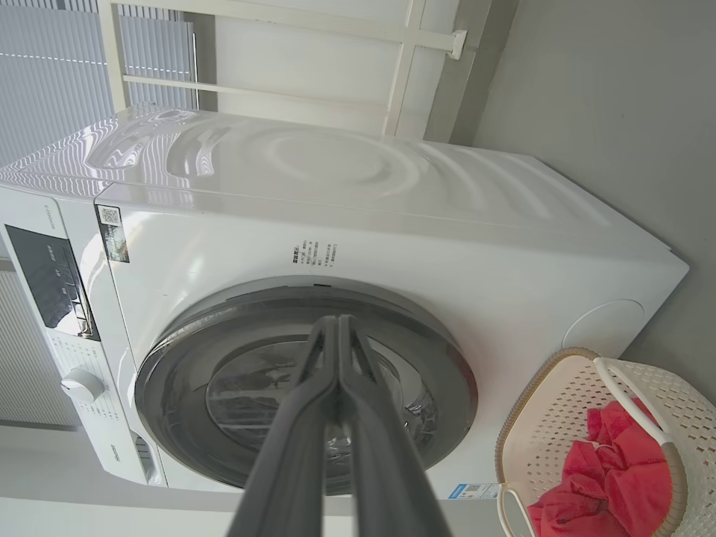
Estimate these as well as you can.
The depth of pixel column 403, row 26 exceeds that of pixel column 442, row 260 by 23.2 inches.
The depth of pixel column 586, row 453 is 18.7 inches.
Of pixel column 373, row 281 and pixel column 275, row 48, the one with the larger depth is pixel column 275, row 48.
